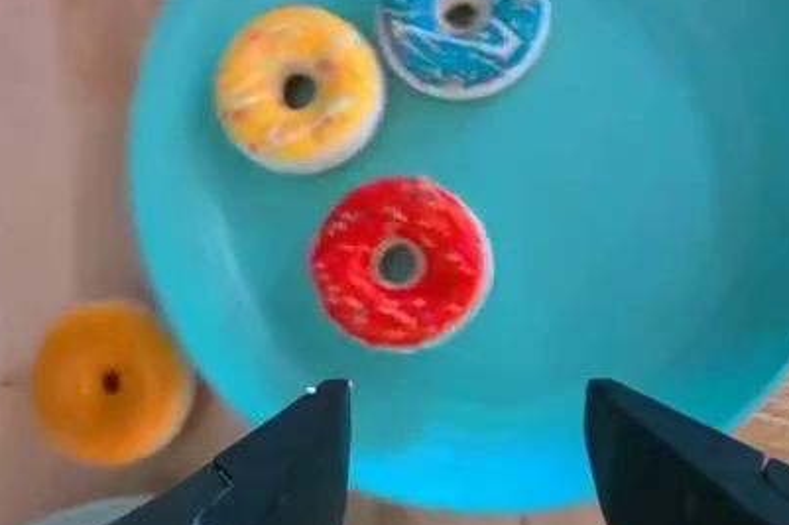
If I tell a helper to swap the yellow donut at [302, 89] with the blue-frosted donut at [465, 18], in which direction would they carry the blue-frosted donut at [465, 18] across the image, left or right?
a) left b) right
a)
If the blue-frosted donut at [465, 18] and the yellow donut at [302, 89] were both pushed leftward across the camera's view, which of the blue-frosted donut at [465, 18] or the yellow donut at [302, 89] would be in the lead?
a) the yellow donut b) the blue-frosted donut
a)
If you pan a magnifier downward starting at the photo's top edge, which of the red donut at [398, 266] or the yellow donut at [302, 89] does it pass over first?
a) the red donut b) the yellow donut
b)
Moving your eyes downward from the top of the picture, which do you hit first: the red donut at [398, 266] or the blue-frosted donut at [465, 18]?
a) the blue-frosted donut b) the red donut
a)
